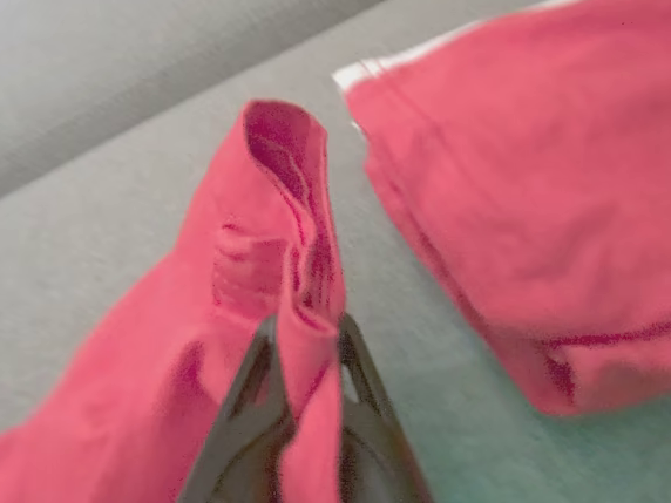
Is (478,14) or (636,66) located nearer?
(636,66)

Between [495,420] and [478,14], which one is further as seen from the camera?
[478,14]

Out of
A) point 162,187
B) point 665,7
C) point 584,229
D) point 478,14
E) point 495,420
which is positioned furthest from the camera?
point 478,14

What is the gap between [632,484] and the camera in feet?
0.449

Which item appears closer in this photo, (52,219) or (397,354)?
(397,354)

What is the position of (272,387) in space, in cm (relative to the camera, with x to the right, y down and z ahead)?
(-0.9, 2.0, 8.5)

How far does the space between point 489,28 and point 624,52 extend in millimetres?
45

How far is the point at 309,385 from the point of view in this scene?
0.085m

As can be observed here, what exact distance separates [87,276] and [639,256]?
0.678 ft

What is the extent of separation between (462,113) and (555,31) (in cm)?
5.3

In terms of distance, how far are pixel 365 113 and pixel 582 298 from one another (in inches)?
3.77

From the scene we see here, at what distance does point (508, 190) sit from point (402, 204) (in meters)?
0.031

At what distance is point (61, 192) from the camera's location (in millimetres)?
310

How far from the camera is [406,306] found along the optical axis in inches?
7.22

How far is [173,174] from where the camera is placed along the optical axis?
0.277 metres

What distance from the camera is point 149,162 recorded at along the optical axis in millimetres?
296

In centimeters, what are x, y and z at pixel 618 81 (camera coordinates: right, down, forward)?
(7.6, -4.6, 16.1)

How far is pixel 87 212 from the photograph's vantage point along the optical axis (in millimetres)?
280

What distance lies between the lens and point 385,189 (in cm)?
17.1

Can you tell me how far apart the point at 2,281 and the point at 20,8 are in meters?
0.447

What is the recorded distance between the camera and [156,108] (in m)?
0.463

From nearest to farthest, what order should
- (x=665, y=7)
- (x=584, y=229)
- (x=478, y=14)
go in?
1. (x=584, y=229)
2. (x=665, y=7)
3. (x=478, y=14)

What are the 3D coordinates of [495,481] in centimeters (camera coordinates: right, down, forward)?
(4.0, 5.8, 14.5)
